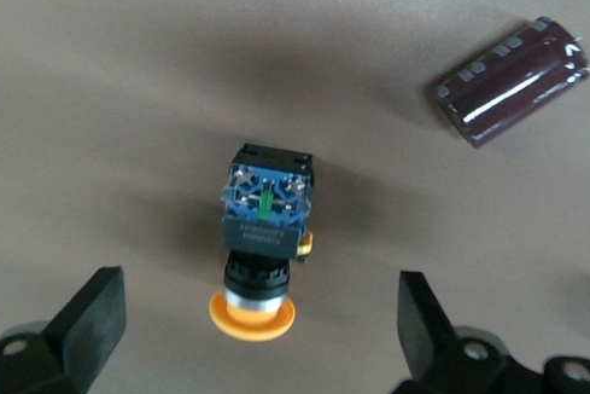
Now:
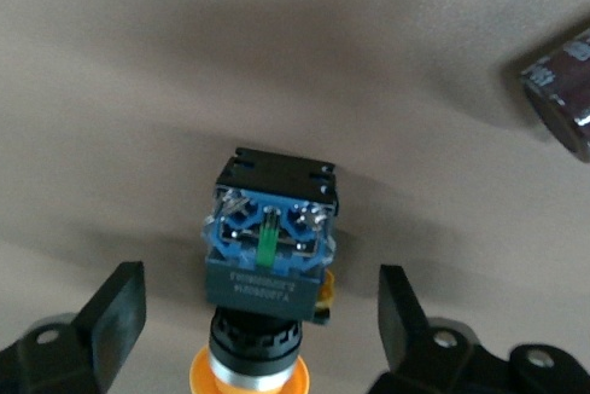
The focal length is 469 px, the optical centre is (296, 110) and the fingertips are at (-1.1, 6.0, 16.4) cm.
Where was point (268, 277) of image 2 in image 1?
[266, 227]
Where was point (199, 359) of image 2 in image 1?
[216, 296]
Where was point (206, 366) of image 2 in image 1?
[221, 296]
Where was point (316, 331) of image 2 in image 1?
[299, 268]
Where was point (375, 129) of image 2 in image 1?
[340, 128]
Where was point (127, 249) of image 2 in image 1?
[151, 207]
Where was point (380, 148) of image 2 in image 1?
[343, 140]
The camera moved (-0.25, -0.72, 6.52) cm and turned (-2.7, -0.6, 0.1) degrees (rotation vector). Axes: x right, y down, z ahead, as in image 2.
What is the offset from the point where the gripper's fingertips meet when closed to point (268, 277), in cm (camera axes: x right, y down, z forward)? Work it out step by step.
In image 1: (266, 227)
Lens distortion: small
With the camera's turn undone = (266, 227) rotated by (2.7, 0.6, -0.1) degrees = (271, 204)
Disparity in y = 204 - 277 = -73 px
Pixels from centre = 204 - 110 = 94 px
Depth = (focal length * move down - pixels from centre * move ahead) / disparity = (469 * (-0.72) - 94 * 6.52) / (-73) = (-337.68 - 612.88) / (-73) = -950.56 / (-73) = 13.0 cm
Right of the camera = (x - centre x) * depth / focal length = (268 - 296) * 13.0 / 469 = -0.8 cm
Down from the camera = (y - centre y) * depth / focal length = (277 - 110) * 13.0 / 469 = 4.6 cm
From the fingertips = (right, down, depth) - fingertips = (-0.8, 4.6, 13.0) - (-1.1, 6.0, 16.4) = (0.3, -1.4, -3.4) cm
Would the fingertips close on that exact spot? maybe
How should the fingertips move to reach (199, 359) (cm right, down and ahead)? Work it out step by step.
In image 1: (216, 296)
Lens distortion: small
With the camera's turn undone = (216, 296) rotated by (2.7, 0.6, -0.1) degrees = (223, 271)
Disparity in y = 271 - 359 = -88 px
Pixels from centre = 271 - 110 = 161 px
Depth = (focal length * move down - pixels from centre * move ahead) / disparity = (469 * (-0.72) - 161 * 6.52) / (-88) = (-337.68 - 1049.72) / (-88) = -1387.4 / (-88) = 15.8 cm
Right of the camera = (x - centre x) * depth / focal length = (199 - 296) * 15.8 / 469 = -3.3 cm
Down from the camera = (y - centre y) * depth / focal length = (359 - 110) * 15.8 / 469 = 8.4 cm
From the fingertips = (right, down, depth) - fingertips = (-3.3, 8.4, 15.8) - (-1.1, 6.0, 16.4) = (-2.2, 2.4, -0.6) cm
Would the fingertips close on that exact spot? no
